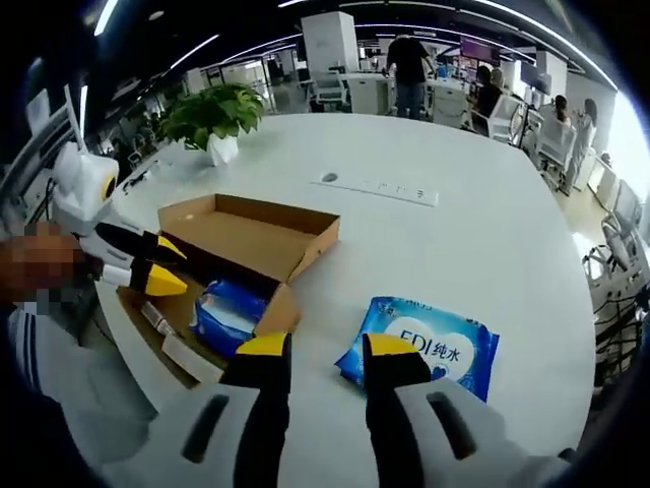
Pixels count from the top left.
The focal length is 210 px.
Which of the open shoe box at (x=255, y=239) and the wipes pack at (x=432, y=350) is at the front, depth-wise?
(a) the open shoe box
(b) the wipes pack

b

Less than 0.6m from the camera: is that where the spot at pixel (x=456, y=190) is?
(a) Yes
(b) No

a

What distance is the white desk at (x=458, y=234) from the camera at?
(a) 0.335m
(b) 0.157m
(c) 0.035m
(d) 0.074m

a

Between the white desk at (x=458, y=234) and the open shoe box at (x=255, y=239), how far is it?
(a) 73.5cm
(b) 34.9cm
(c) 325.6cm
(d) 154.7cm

b

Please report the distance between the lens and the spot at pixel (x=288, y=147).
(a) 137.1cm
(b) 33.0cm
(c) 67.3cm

c

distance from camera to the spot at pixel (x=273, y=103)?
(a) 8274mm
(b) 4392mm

b

